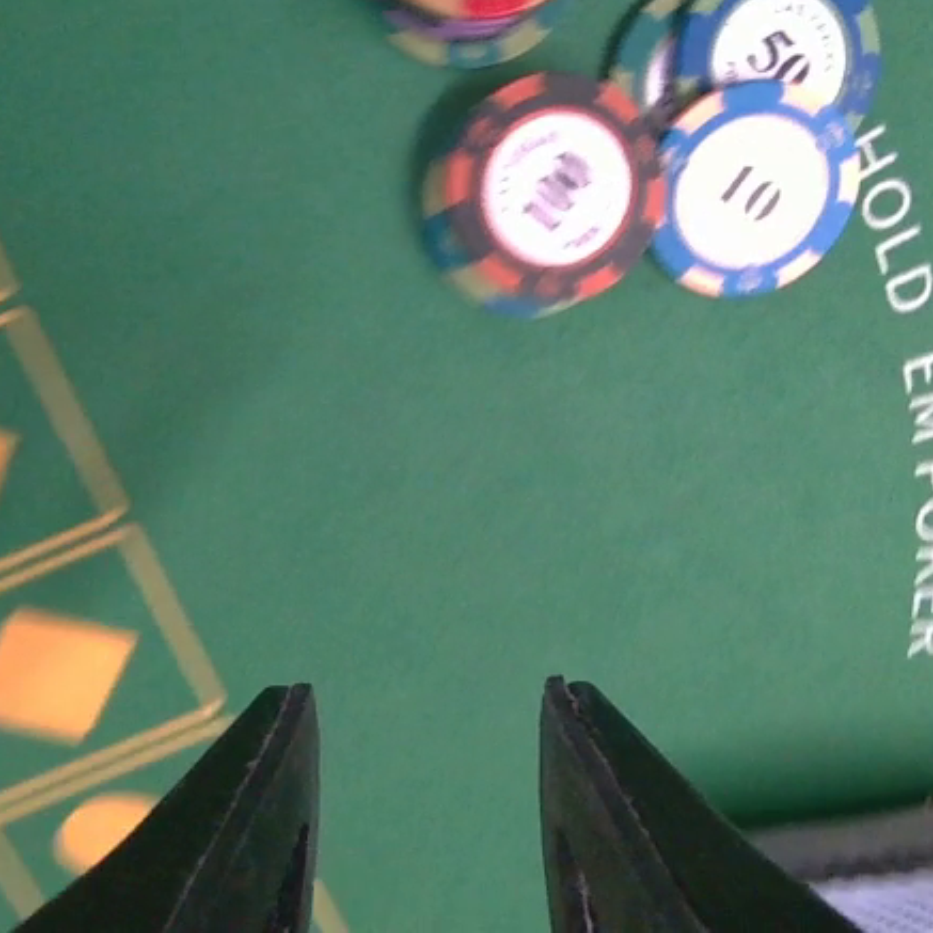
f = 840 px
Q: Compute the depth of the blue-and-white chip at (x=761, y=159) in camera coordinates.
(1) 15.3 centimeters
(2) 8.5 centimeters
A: 1
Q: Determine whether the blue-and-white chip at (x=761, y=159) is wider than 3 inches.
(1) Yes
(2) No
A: 2
